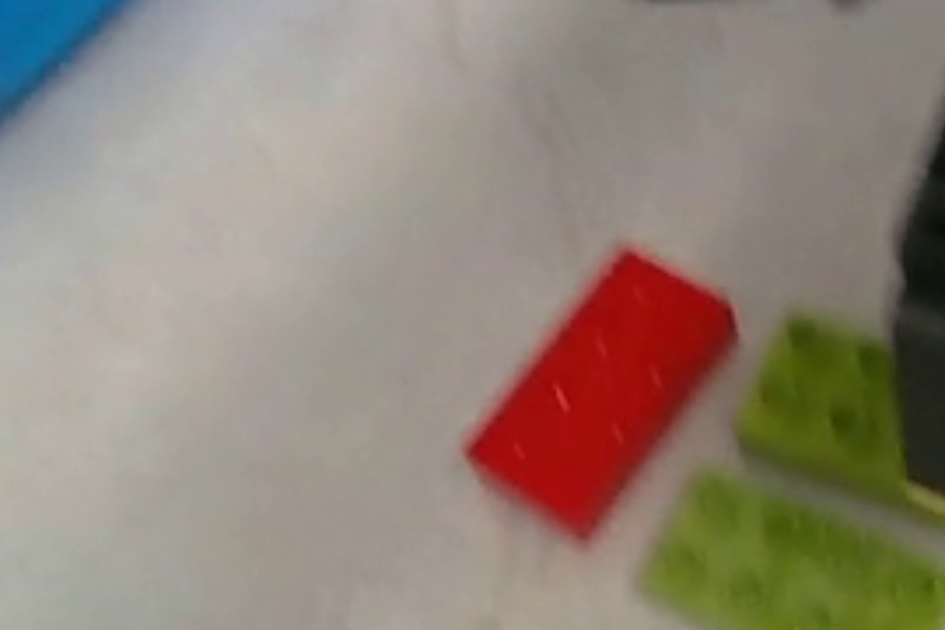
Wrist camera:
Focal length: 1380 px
### If this photo were flipped left-to-right, would the red lego located at 607,386 appear to the left or right of the lime green lego located at 771,572?
Right

### In a frame centered on the lime green lego located at 771,572 with image x pointing right, is the x coordinate of the red lego located at 607,386 positive or negative?
Negative

